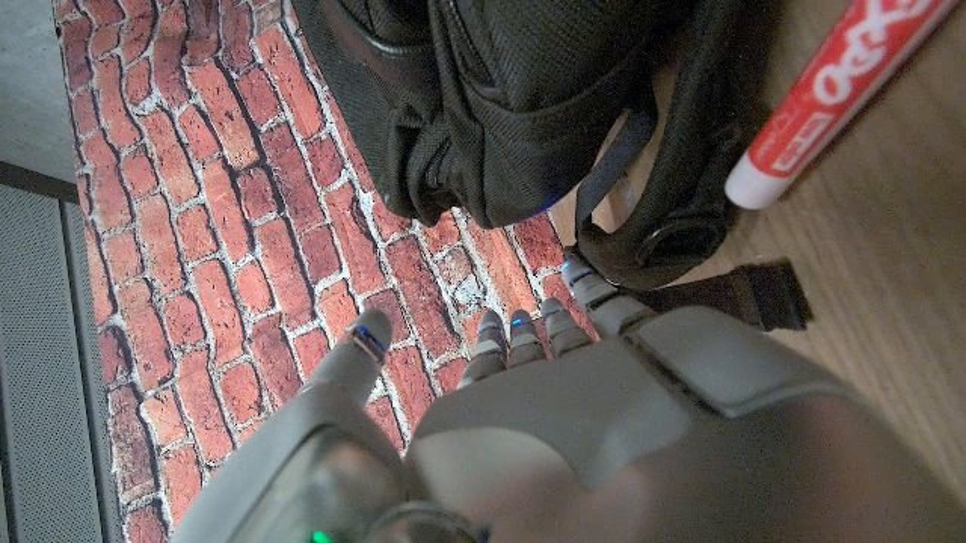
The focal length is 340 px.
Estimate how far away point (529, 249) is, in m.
0.54
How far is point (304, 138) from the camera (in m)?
0.60
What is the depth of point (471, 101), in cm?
12.5
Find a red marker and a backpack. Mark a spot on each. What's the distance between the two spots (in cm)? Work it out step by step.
Red marker: pixel (824, 98), depth ≈ 9.3 cm
Backpack: pixel (527, 104), depth ≈ 10.6 cm
Gap in the image plane ≈ 8.1 cm
Depth gap = 10.6 − 9.3 = 1.3 cm
Straight-line distance = √(gap in the image plane² + depth gap²) = √(8.1² + 1.3²) = 8.2 cm
